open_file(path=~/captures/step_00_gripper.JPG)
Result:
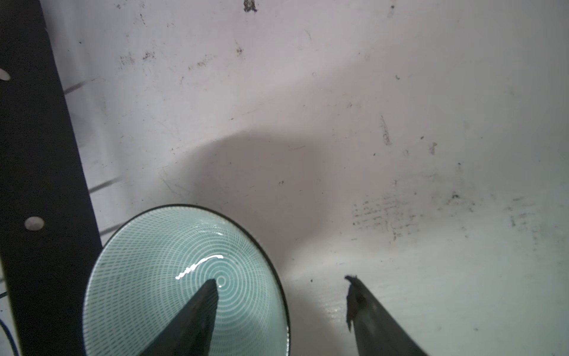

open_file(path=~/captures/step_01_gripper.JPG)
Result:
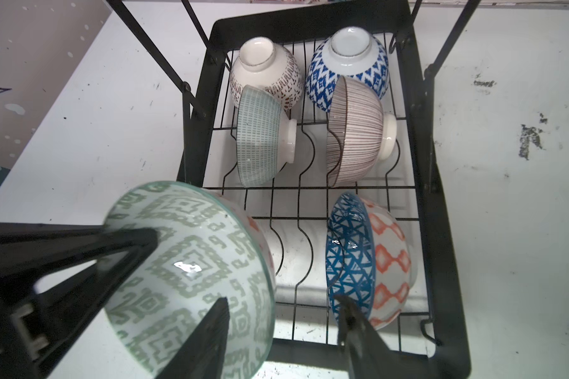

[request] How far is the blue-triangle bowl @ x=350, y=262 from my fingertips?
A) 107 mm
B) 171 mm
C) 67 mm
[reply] B) 171 mm
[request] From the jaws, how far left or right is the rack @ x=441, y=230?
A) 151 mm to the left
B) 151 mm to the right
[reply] B) 151 mm to the right
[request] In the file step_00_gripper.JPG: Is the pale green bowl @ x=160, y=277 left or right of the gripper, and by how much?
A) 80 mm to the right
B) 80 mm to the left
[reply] B) 80 mm to the left
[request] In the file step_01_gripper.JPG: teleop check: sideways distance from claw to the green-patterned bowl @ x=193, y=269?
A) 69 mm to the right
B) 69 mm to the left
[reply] B) 69 mm to the left
